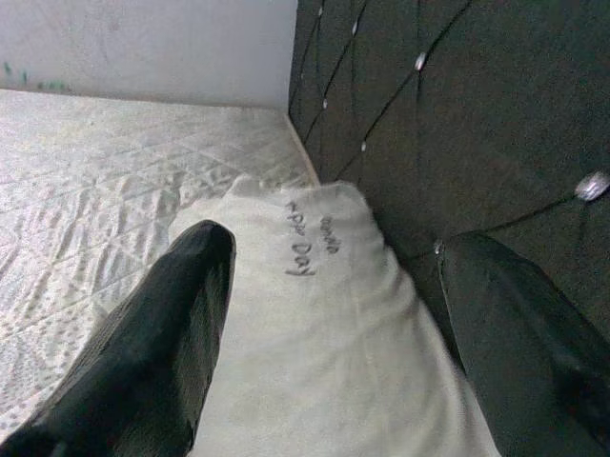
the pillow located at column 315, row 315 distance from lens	15 in.
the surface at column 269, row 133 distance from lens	47 in.
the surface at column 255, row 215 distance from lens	21 in.
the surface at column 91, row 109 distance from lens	46 in.
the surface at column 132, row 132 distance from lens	42 in.
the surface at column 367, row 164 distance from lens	27 in.
